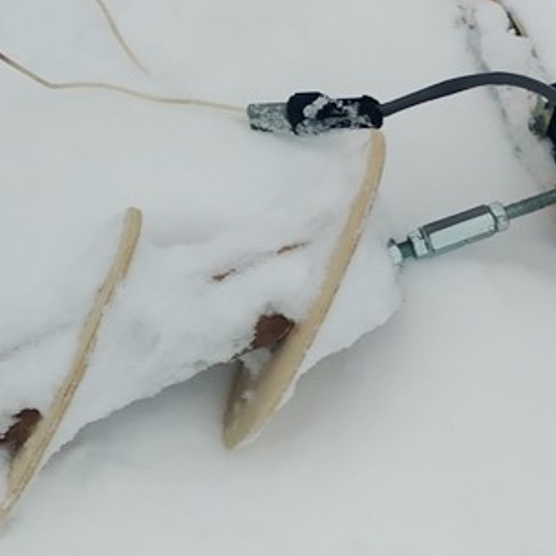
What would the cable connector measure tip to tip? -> 0.07 meters.
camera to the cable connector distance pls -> 1.02 meters.
